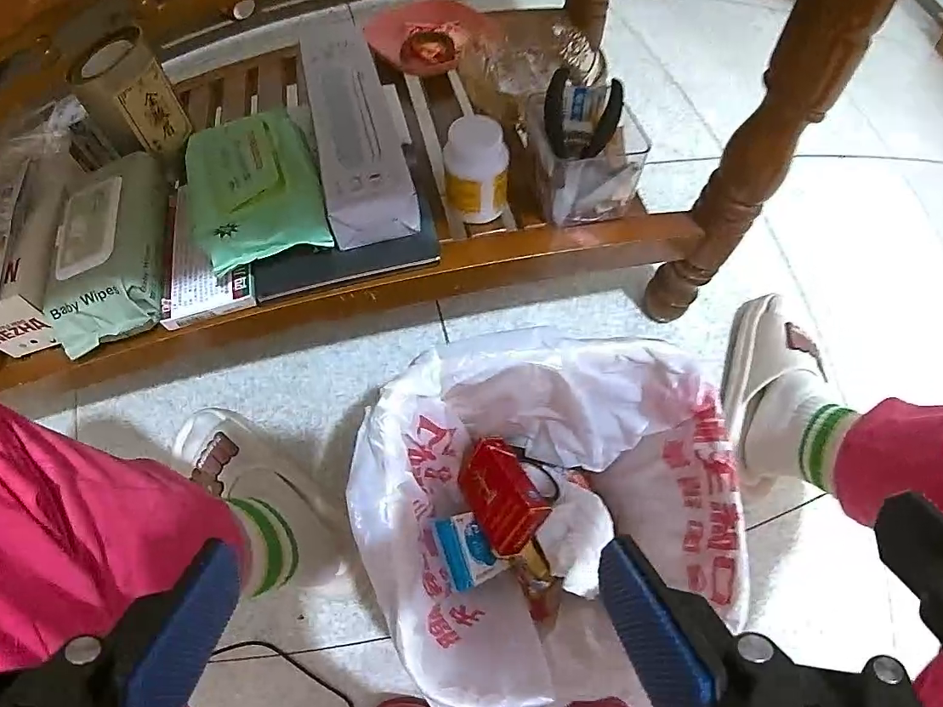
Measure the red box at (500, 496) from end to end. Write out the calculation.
Actual size ≈ 9.0 cm
Edges: (470, 453), (531, 539)
Apparent size = √((531 - 470)² + (539 - 453)²) = 105 px
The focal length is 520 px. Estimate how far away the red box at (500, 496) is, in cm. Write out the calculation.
Distance from the camera = focal length × actual size / apparent size = 520 × 9.0 / 105 = 44.6 cm
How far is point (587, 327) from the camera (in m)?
0.565
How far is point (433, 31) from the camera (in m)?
0.478
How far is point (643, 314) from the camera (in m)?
0.563
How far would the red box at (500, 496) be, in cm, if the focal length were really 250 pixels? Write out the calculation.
Distance from the camera = focal length × actual size / apparent size = 250 × 9.0 / 105 = 21.4 cm
